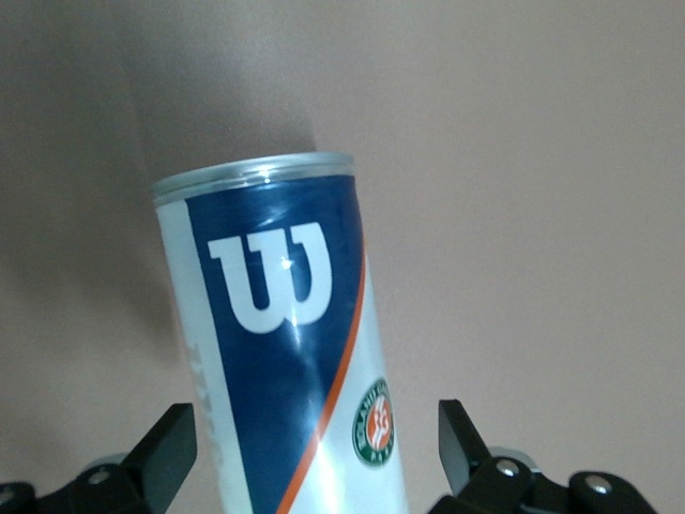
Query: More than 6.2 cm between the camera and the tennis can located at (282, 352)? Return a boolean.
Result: True
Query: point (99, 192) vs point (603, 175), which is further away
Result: point (603, 175)
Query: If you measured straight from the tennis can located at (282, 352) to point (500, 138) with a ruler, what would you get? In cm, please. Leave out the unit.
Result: 17
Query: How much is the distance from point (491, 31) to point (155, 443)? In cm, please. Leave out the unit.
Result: 24
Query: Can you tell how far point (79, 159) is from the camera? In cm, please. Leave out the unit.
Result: 17
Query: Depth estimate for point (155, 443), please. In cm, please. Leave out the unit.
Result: 12
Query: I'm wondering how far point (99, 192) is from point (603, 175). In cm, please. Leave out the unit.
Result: 27
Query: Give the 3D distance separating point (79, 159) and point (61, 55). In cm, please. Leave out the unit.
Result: 4
